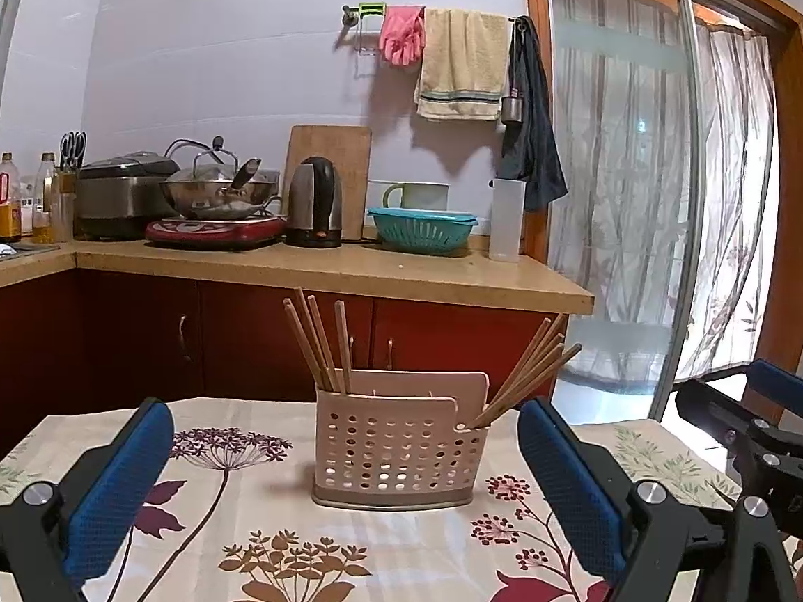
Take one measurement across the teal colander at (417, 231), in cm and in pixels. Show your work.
Real span ≈ 23.6 cm
Endpoints: (377, 228), (468, 235)
Apparent span = sqrt((468 - 377)^2 + (235 - 228)^2) = 91 px
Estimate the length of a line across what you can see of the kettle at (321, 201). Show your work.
Real span ≈ 13.8 cm
Endpoints: (288, 201), (341, 202)
Apparent span = sqrt((341 - 288)^2 + (202 - 201)^2) = 53 px
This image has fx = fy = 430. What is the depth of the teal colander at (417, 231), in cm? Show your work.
Depth = focal length * real span / apparent span = 430 * 23.6 / 91 = 111.5 cm
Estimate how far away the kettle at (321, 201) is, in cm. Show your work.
Depth = focal length * real span / apparent span = 430 * 13.8 / 53 = 112.0 cm
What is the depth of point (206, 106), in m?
1.343
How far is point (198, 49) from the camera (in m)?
1.310
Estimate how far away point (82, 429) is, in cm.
51.0
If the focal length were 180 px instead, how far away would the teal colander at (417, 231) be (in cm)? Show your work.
Depth = focal length * real span / apparent span = 180 * 23.6 / 91 = 46.7 cm
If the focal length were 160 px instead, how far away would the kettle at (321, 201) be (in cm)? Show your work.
Depth = focal length * real span / apparent span = 160 * 13.8 / 53 = 41.7 cm
